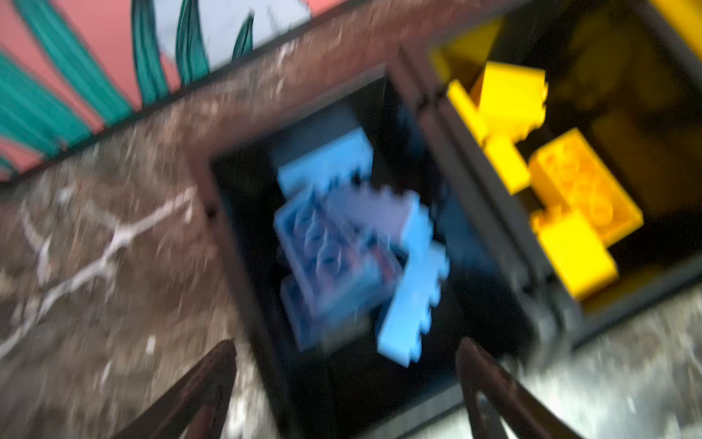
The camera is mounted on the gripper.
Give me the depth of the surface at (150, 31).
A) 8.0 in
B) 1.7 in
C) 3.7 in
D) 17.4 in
A)
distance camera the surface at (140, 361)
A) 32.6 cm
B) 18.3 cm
B)
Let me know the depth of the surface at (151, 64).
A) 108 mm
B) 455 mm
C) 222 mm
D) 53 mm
C)
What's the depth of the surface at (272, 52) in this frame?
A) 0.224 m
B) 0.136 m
A)
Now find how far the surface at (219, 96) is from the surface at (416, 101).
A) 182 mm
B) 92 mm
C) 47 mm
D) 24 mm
A)
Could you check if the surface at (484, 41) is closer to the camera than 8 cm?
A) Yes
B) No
B)
